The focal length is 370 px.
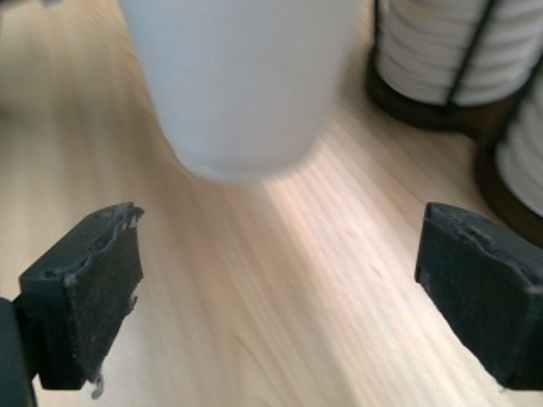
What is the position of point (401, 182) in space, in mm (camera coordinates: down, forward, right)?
(-12, 222, 76)

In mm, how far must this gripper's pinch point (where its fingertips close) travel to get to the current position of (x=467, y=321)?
54

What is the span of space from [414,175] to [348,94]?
78mm

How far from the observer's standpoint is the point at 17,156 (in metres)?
0.270

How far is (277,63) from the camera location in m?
0.097

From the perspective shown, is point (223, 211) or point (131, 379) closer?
point (131, 379)

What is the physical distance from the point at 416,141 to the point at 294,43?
0.538 feet

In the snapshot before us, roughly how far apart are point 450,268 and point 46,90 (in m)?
0.341

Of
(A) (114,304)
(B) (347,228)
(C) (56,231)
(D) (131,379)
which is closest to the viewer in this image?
(A) (114,304)

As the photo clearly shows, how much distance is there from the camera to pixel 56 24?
1.166 ft

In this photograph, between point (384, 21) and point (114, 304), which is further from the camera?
point (384, 21)

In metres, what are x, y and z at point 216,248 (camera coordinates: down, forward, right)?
(0.026, 0.213, -0.032)

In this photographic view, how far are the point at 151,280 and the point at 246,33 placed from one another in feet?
0.519

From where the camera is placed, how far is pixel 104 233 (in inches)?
3.05

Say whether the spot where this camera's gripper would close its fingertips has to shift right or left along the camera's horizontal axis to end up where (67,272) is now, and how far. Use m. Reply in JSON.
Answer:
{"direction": "left", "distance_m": 0.038}

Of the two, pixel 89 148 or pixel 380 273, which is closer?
pixel 380 273

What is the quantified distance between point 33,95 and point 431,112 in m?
0.315

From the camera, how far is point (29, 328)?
0.060m

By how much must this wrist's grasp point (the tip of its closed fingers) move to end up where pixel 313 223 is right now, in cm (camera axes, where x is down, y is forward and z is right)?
(0.5, 10.2, 2.2)

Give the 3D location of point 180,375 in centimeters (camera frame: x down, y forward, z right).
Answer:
(8.5, 17.9, -4.5)

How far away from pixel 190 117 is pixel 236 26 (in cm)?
3.4

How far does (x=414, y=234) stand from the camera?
204 millimetres

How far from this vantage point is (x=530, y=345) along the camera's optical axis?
0.067 metres

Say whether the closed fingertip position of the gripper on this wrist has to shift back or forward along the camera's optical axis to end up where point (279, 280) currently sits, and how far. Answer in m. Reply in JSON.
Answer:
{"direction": "forward", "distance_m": 0.086}

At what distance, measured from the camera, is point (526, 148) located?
0.182 metres

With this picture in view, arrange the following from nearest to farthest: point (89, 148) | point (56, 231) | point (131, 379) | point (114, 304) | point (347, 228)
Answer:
point (114, 304) → point (131, 379) → point (347, 228) → point (56, 231) → point (89, 148)

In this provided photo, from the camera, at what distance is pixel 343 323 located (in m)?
0.184
